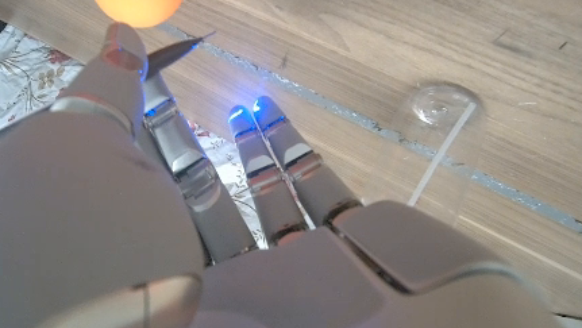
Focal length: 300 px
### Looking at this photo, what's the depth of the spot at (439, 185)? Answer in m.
0.255 m.

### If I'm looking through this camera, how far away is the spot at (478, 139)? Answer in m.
0.282 m.

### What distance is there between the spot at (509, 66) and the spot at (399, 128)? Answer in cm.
10.3 cm.

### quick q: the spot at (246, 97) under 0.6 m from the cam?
Yes.

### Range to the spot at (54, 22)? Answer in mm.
458 mm.

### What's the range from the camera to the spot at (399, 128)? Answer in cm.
31.7 cm.

